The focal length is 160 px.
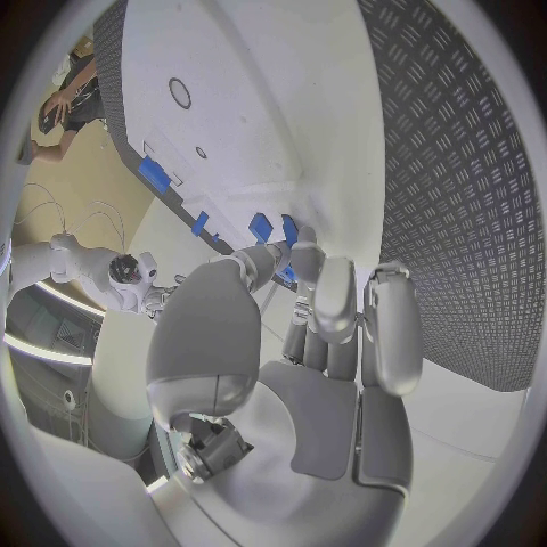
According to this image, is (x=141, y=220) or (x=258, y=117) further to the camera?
(x=141, y=220)

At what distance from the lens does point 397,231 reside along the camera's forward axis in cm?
8.8

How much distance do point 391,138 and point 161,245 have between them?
1323mm

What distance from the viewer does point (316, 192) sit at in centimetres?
10.1

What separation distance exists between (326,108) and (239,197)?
0.119m

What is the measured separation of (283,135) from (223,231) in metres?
0.229

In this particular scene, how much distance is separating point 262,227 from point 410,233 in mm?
130

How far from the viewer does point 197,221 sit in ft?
0.763

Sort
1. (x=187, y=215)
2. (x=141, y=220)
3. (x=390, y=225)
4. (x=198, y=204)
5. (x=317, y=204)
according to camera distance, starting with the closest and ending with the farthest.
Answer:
(x=390, y=225) < (x=317, y=204) < (x=198, y=204) < (x=187, y=215) < (x=141, y=220)

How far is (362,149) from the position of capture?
0.198ft

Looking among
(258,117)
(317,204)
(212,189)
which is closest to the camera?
(258,117)

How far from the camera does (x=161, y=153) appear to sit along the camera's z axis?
0.413ft

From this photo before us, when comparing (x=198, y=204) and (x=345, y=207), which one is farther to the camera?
(x=198, y=204)

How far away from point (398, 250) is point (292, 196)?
3.56 inches

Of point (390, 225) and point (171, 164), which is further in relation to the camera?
point (171, 164)

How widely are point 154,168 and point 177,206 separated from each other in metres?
0.248

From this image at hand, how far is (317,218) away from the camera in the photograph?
4.77 inches

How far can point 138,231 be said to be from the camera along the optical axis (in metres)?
0.880

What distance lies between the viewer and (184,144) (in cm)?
11.4

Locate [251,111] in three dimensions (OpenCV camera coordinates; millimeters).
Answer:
(-13, -68, 64)

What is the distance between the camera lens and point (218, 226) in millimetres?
265

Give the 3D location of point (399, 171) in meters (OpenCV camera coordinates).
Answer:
(0.064, -0.043, 0.059)

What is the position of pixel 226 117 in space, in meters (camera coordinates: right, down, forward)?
(-0.030, -0.076, 0.073)
